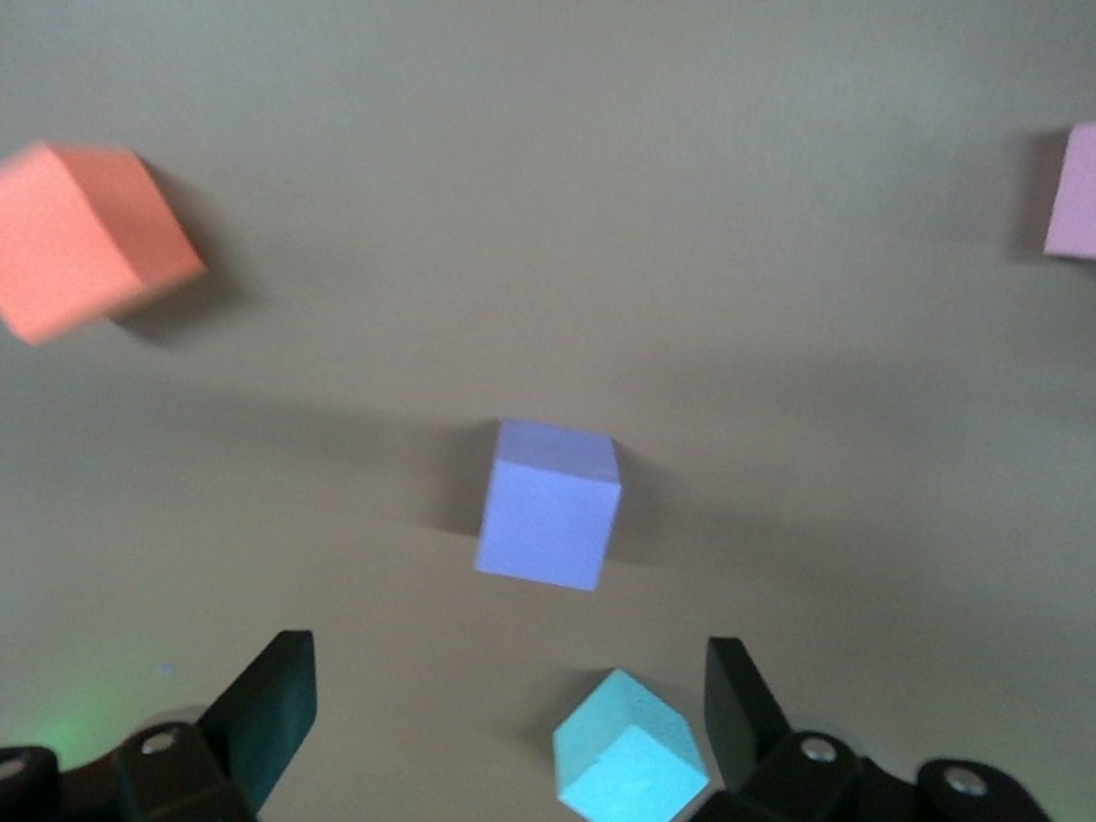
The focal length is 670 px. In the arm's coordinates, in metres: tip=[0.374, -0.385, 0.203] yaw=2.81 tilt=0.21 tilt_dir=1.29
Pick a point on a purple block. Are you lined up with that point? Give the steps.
Purple block: at (548, 502)
Spot straight below the gripper: (527, 453)
Error right in the image ≈ 0.009 m
Error up in the image ≈ -0.020 m
Image right, in the arm's axes = (cos(yaw), sin(yaw)) = (cos(2.81), sin(2.81)) = (-0.946, 0.326)
Image up, in the arm's axes = (-sin(yaw), cos(yaw)) = (-0.326, -0.946)
Move = error right × image right + error up × image up = 0.009 × (-0.946, 0.326) + (-0.020) × (-0.326, -0.946) = (-0.002, 0.022) m
Target = tip + move = (0.374, -0.385) + (-0.002, 0.022) = (0.372, -0.363) m
Length of the move = √((-0.002)² + 0.022²) = 0.022 m
Lined up (within 0.02 m)? 0.022 ≥ 0.02, so no
